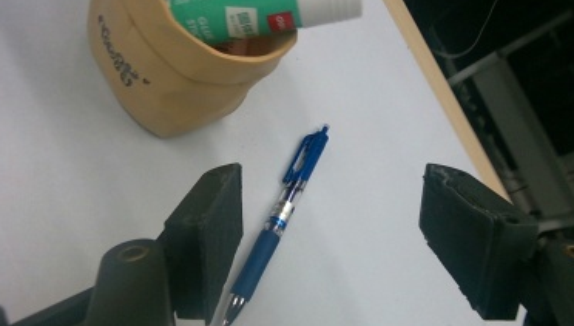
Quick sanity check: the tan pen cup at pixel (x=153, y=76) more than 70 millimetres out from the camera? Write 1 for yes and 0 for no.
1
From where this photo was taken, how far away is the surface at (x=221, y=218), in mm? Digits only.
82
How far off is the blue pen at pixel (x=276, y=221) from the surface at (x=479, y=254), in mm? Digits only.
130
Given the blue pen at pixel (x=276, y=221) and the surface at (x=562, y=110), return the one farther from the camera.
surface at (x=562, y=110)
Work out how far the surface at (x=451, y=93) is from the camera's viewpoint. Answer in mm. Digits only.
442
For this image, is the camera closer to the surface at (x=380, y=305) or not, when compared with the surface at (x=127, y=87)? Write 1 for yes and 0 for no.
0
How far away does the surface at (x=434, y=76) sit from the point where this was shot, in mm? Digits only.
431
